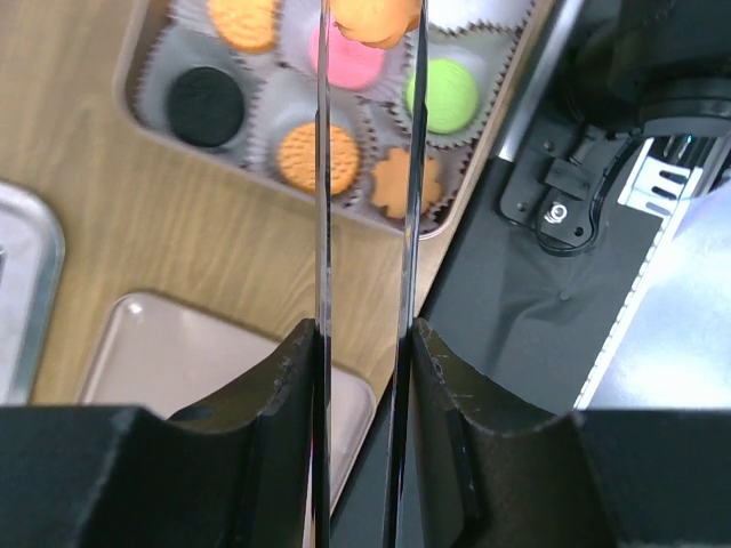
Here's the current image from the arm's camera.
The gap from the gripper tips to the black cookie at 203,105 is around 193 mm.
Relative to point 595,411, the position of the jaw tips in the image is higher.
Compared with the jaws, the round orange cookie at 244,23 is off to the left.
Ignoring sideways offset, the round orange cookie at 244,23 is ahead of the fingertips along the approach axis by 201 mm.
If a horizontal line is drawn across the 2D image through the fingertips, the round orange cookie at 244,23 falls above it.
